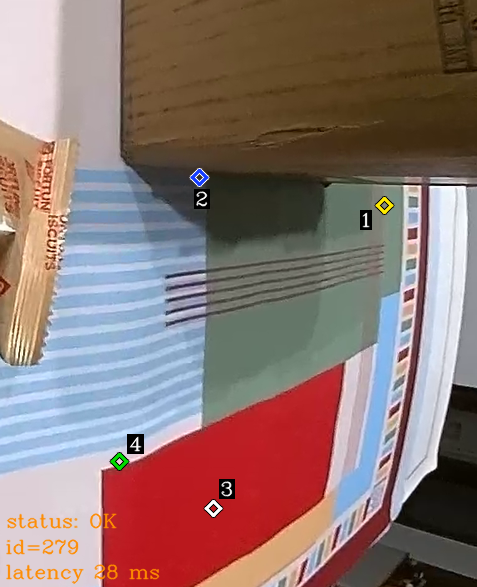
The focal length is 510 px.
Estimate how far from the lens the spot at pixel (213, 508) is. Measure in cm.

Around 23.8 centimetres.

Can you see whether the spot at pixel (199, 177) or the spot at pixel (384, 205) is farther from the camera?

The spot at pixel (384, 205) is the more distant one.

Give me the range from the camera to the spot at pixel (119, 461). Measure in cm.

Close to 18.6 centimetres.

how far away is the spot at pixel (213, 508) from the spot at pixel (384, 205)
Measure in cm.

approx 22.5 centimetres

